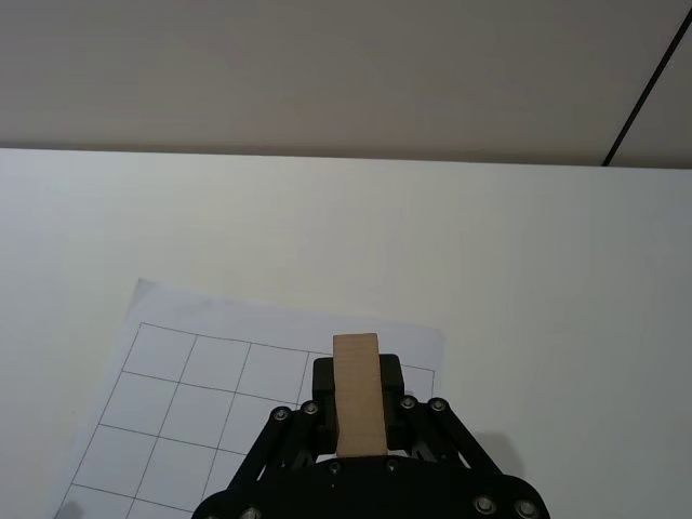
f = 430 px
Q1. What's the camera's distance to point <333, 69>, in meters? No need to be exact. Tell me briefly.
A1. From the lens, point <333, 69> is about 0.29 meters away.

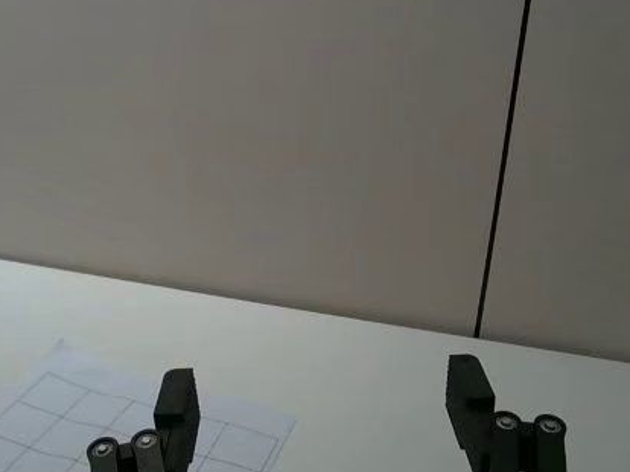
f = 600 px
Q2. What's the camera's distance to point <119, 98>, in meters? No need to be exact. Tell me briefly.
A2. From the lens, point <119, 98> is about 0.55 meters away.

